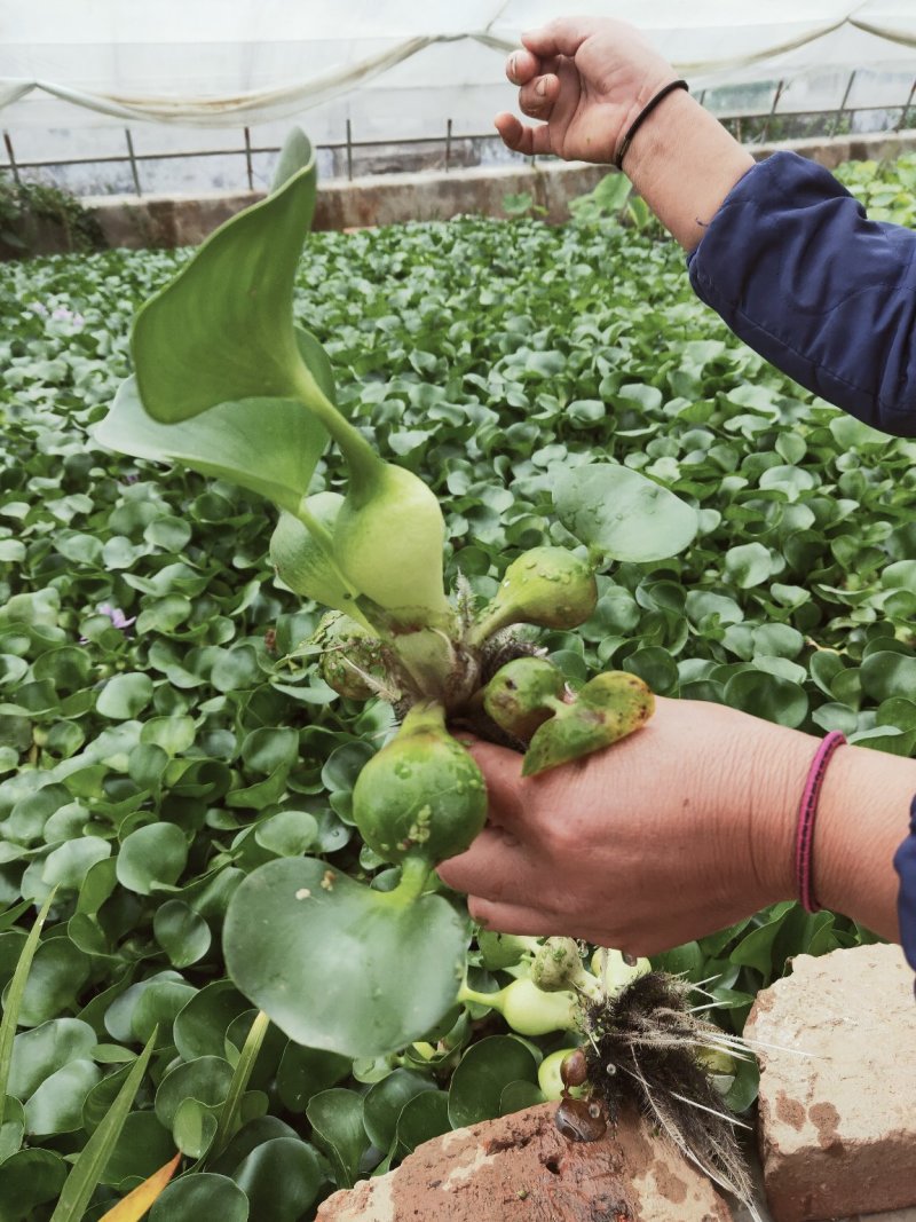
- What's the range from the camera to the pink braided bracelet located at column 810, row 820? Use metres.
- 0.374 m
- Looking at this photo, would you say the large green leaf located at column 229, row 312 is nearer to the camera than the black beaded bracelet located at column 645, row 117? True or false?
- true
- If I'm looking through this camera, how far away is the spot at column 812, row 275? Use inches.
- 22.1 in
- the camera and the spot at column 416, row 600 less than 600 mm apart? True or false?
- true
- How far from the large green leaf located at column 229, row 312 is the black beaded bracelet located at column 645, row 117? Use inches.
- 14.8 in
